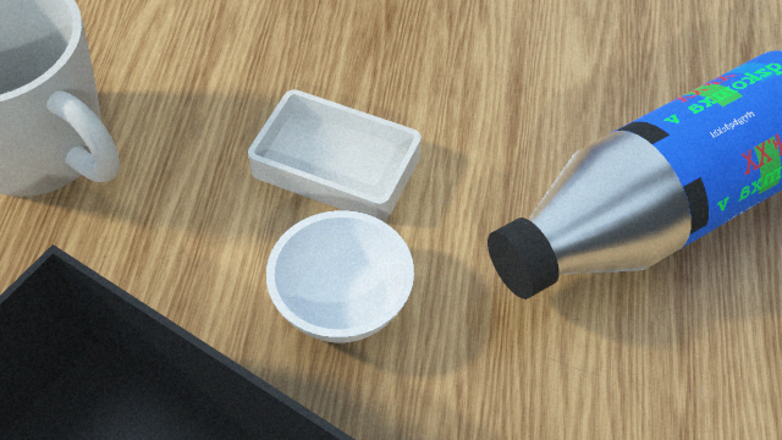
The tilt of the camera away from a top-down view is 34°.
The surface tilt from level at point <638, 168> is 5°.
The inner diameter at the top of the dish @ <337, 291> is 53 mm.
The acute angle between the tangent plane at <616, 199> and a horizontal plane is 30°.
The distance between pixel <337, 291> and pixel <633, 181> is 129 mm.
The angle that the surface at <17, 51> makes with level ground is 83°.
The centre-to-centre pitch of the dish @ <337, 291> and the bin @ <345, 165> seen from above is 71 mm.
